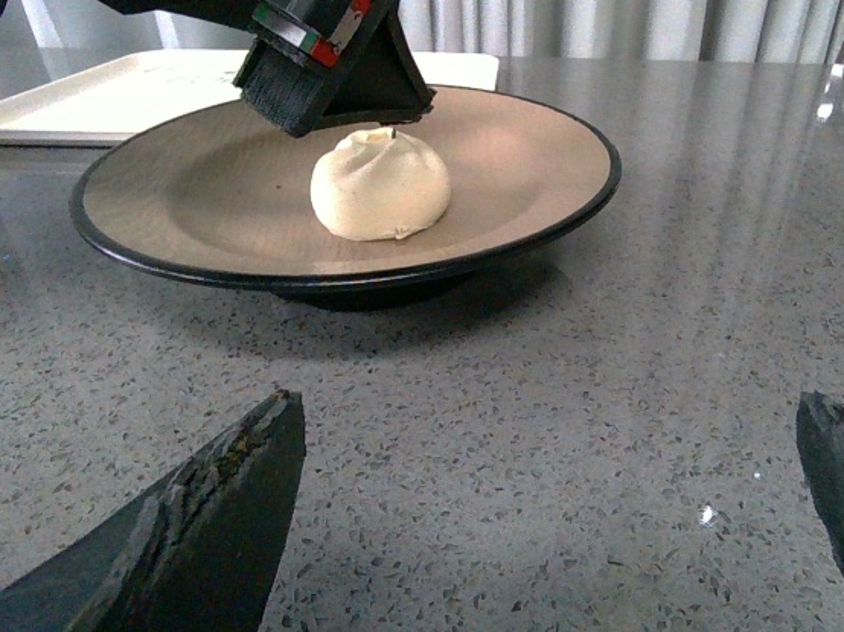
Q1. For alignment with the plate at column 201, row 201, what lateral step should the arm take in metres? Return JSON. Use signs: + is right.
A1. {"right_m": -0.14}

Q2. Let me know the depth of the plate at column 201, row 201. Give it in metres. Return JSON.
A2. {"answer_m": 0.27}

